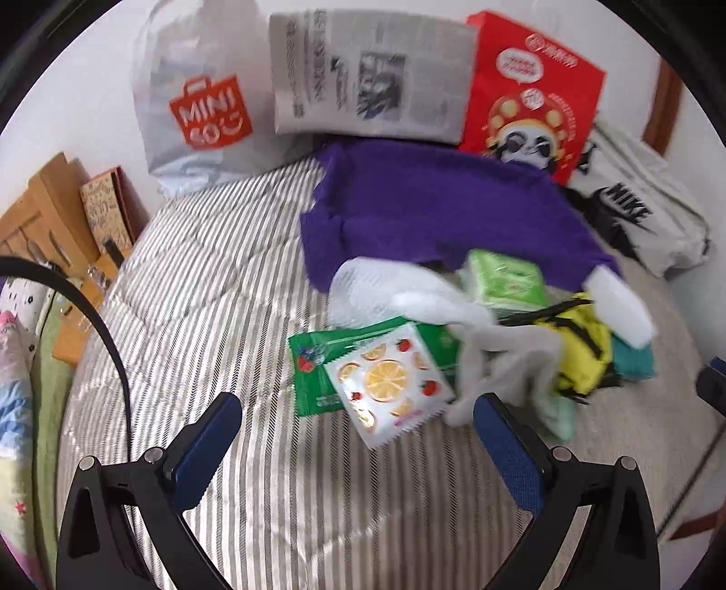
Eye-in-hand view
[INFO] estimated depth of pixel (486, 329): 153 mm.
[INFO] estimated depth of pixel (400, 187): 313 mm.
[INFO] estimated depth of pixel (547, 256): 219 mm.
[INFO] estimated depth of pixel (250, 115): 245 mm.
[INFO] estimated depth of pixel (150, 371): 176 mm.
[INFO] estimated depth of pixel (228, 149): 272 mm.
